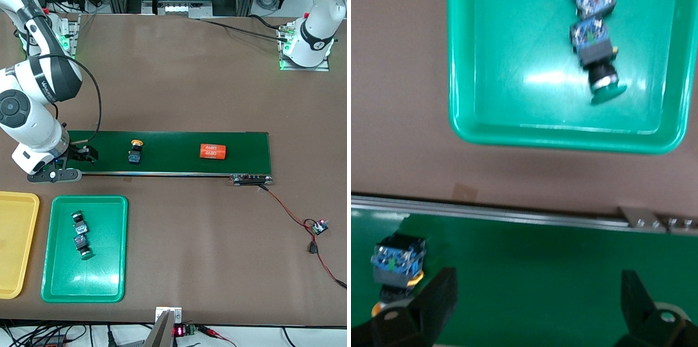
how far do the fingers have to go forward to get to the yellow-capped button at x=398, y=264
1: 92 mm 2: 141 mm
1
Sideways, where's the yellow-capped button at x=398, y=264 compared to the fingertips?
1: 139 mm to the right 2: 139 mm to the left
2
